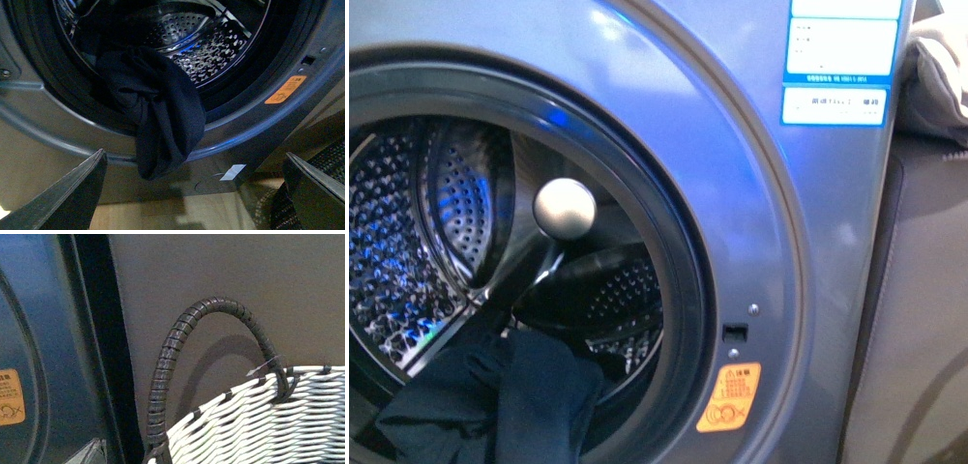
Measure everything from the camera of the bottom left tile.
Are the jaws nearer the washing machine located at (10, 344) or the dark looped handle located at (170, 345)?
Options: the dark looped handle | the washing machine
the dark looped handle

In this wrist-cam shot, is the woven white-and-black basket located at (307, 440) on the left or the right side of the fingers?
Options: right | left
right

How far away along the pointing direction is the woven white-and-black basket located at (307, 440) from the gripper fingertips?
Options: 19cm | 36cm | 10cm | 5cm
19cm

